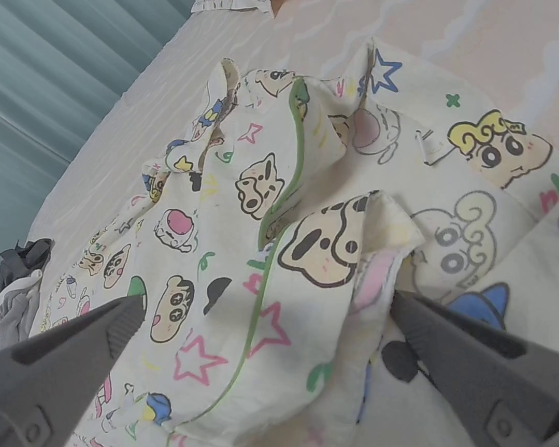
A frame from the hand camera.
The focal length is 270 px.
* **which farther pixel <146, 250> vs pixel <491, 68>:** pixel <146, 250>
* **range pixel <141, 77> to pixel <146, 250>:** 40 inches
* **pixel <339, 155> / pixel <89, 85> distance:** 63 inches
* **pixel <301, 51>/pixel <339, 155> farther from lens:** pixel <301, 51>
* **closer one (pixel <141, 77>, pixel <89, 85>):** pixel <141, 77>
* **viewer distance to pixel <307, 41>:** 9 inches
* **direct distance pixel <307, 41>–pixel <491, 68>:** 7 inches
